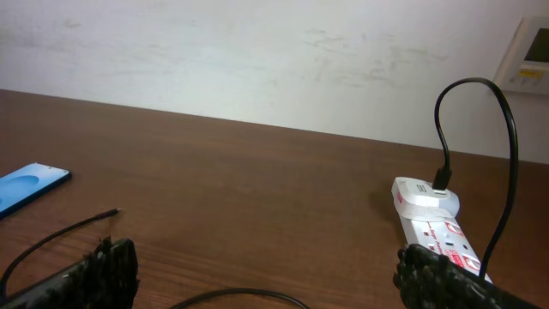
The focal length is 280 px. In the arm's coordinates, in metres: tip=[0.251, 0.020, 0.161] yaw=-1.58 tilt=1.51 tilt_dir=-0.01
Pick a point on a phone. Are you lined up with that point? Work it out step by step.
Phone: pixel (23, 184)
Going straight down, the gripper lands: below the picture
Offset right in the picture ≈ -0.328 m
Offset up in the picture ≈ 0.239 m
Picture right, in the arm's axes = (cos(yaw), sin(yaw)) = (cos(-1.58), sin(-1.58)) = (-0.009, -1.000)
Picture up, in the arm's axes = (-sin(yaw), cos(yaw)) = (1.000, -0.009)
Move = offset right × picture right + offset up × picture up = -0.328 × (-0.009, -1.000) + 0.239 × (1.000, -0.009) = (0.242, 0.326) m
Target = tip + move = (0.251, 0.020) + (0.242, 0.326) = (0.493, 0.346) m
Distance to move = √(0.242² + 0.326²) = 0.406 m
Lined up (within 0.02 m)? 0.406 ≥ 0.02, so no
